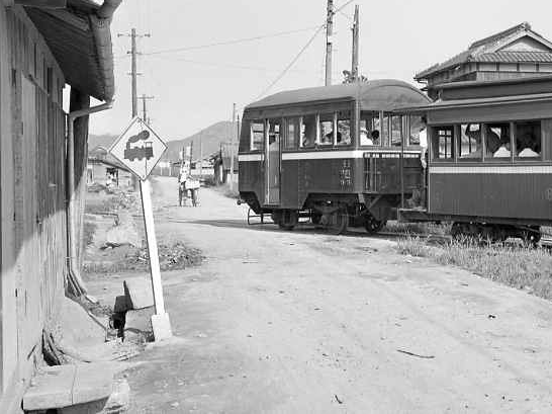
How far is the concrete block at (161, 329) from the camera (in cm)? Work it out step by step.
Endpoints: (158, 313), (163, 341)
Physical span ≈ 29.4 cm
Apparent span = √((163 − 158)² + (341 − 313)²) = 28 px
Focal length ≈ 790 px
Distance from the camera = focal length × physical span / apparent span = 790 × 29.4 / 28 = 829.5 cm
